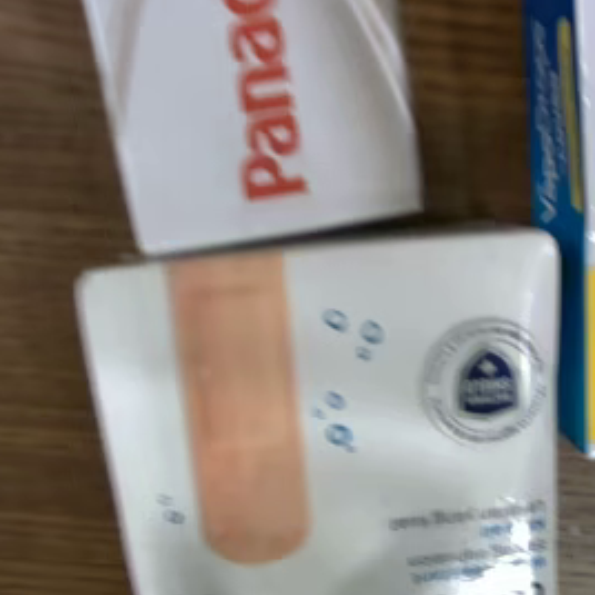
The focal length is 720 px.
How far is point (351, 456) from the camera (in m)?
0.127
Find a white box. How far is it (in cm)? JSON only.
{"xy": [251, 76], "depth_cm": 12.4}
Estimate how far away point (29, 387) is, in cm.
15.4
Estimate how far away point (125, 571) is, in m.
0.167
